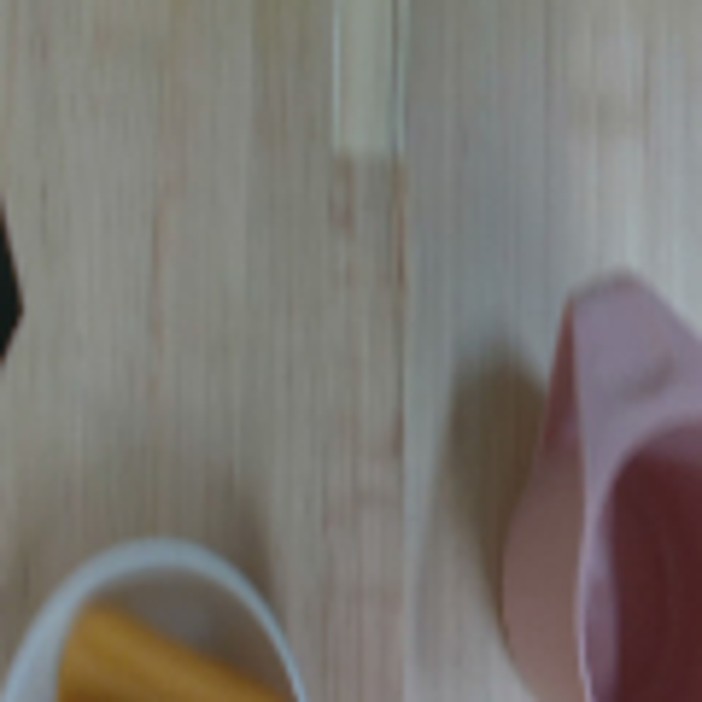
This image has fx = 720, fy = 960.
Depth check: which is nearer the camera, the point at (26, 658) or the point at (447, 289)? Should be the point at (26, 658).
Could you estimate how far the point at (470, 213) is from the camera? Somewhere near 0.296 meters.
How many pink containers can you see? I can see one pink container.
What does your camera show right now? A blurry view of a light wooden surface with a pink container at the right, part of a white round container holding something orange-yellow at the lower left, a pale strip at the top and a dark object at the left edge.
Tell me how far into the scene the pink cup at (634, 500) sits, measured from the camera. The pink cup at (634, 500) sits about 0.266 meters away.
